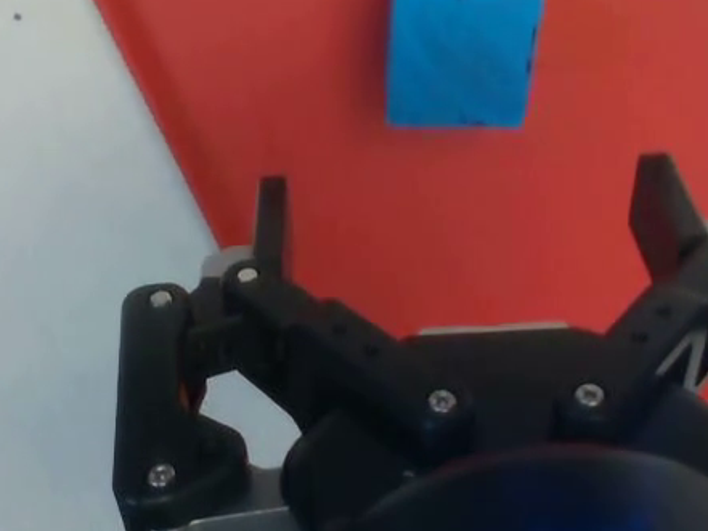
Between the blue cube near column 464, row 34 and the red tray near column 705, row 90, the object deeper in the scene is the red tray.
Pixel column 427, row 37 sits 330 mm from the camera.
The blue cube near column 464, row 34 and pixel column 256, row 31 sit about 94 mm from each other.
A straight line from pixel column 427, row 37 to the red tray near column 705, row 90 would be 135 mm long.
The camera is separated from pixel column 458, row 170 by 420 mm.
